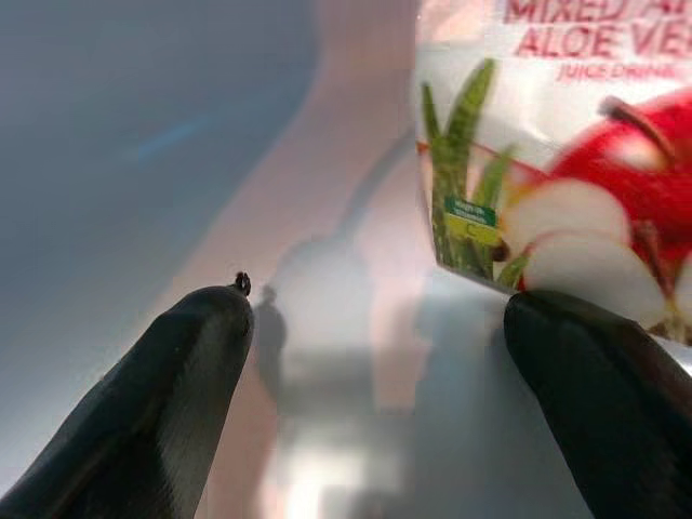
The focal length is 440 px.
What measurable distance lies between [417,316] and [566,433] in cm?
4.5

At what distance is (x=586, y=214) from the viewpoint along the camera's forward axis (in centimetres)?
7.5

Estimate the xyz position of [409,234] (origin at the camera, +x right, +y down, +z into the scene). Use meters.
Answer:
(0.017, -0.008, 0.128)

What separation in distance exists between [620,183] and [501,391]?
54mm

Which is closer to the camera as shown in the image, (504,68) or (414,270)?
(504,68)

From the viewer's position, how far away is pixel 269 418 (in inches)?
4.12

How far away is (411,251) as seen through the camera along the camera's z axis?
0.412ft

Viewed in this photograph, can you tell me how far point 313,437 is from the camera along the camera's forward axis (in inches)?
4.00

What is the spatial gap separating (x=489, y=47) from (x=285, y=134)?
0.09 meters

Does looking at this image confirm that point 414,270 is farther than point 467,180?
Yes

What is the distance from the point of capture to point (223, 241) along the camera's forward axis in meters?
0.14

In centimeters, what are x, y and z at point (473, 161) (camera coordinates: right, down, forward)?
(2.3, -1.8, 8.1)

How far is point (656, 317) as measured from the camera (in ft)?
0.26

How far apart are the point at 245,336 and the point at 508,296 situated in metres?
0.07

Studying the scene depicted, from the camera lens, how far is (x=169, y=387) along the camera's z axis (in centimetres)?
6.2

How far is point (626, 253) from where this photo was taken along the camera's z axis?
2.94 inches

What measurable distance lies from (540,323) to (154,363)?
0.230ft

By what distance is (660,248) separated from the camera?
0.07 meters

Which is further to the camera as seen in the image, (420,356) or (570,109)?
(420,356)

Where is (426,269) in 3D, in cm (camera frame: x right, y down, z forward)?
(2.1, 0.3, 12.2)
